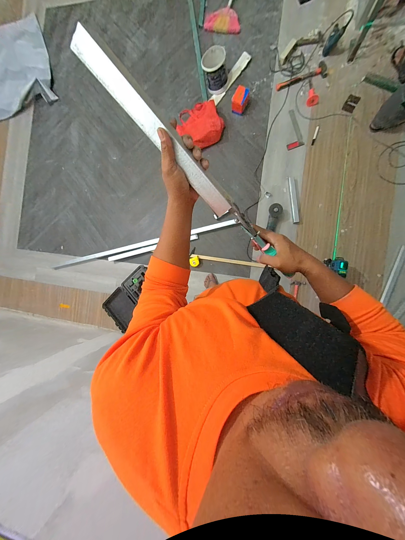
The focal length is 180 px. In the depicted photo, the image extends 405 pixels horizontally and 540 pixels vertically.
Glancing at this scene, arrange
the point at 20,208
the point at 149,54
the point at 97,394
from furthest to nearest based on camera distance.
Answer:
the point at 20,208 > the point at 149,54 > the point at 97,394

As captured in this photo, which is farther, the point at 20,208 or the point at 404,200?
the point at 20,208

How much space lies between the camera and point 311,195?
1312 millimetres

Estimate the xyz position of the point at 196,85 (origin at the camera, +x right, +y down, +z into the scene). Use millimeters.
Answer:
(-46, -1503, 1466)

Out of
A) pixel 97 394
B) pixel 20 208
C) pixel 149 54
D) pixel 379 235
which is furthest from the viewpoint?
pixel 20 208

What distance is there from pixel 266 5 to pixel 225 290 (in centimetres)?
231.8

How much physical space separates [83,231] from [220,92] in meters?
1.628

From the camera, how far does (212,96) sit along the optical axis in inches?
55.73

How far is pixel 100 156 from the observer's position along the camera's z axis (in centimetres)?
159.9

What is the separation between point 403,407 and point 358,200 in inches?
60.47

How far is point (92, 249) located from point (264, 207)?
153.2 cm

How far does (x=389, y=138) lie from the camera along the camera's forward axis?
1178 millimetres

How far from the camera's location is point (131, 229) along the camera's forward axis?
1585 mm

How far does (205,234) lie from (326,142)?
1.094m

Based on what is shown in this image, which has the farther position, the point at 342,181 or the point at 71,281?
the point at 71,281

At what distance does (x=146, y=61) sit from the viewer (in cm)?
153.8

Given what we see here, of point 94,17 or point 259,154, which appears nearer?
point 259,154

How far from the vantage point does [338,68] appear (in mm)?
1269

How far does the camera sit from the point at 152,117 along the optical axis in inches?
12.29

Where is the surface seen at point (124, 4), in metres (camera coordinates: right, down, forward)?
(-0.673, -2.282, 1.543)

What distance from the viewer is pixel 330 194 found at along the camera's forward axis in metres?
1.296

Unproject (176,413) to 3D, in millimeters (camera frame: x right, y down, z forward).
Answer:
(-26, 145, 181)

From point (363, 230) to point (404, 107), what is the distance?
2.351 feet
